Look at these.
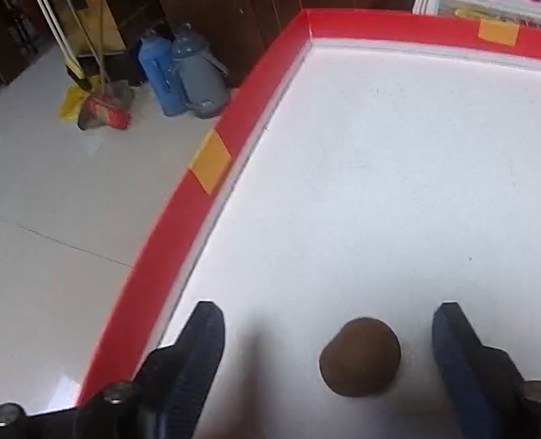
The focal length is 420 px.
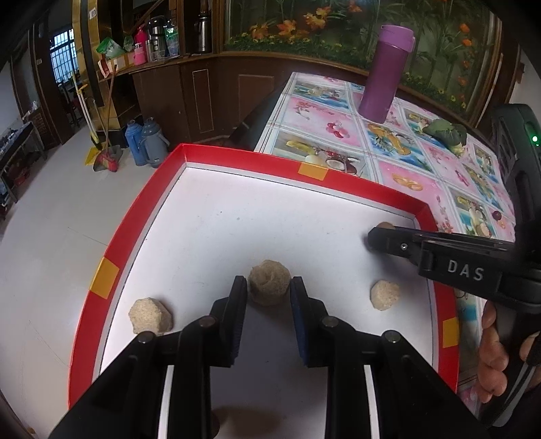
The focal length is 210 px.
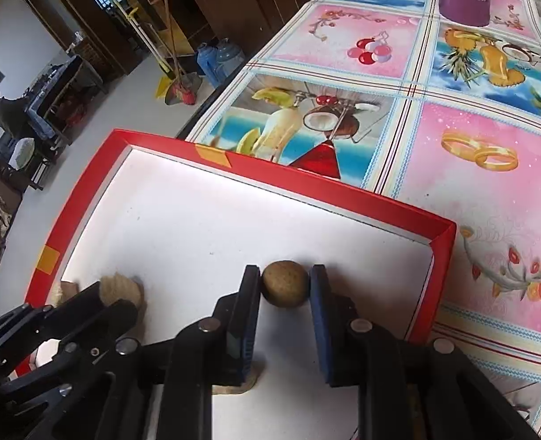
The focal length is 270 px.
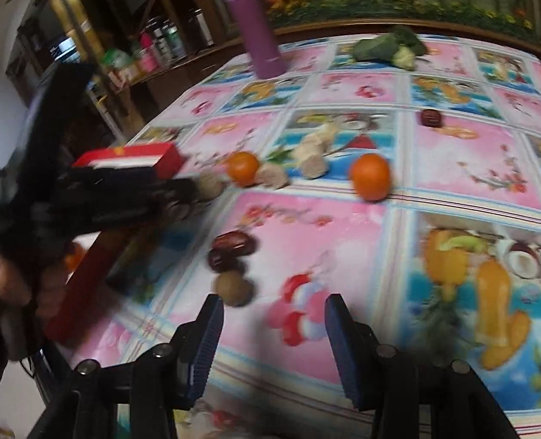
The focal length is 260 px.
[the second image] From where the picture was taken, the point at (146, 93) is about 1026 millimeters away.
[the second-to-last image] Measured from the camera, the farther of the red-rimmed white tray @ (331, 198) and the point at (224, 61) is the point at (224, 61).
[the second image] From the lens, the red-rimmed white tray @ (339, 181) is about 181 millimeters away.
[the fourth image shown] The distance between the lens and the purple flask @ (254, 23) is 368 millimeters.
